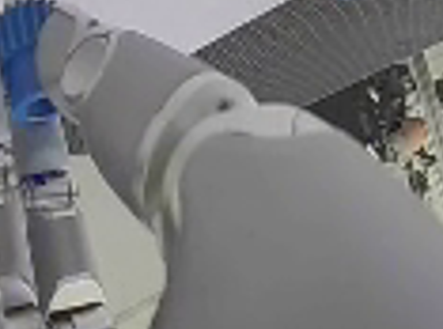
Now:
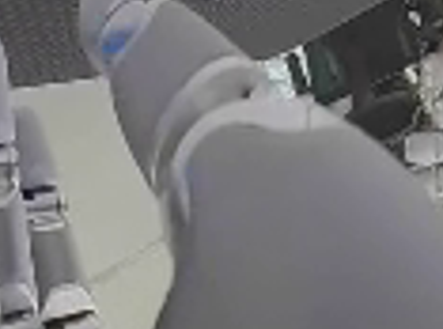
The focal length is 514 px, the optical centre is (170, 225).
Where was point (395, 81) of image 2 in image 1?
hidden
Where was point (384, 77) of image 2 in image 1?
hidden
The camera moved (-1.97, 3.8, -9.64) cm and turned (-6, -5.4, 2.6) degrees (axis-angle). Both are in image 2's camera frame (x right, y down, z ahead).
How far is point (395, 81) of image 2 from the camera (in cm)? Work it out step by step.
Same point in image 1: hidden, so can't triangulate
Depth ≈ 168.4 cm
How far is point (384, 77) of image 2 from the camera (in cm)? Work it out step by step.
Same point in image 1: hidden, so can't triangulate
Depth ≈ 171.3 cm
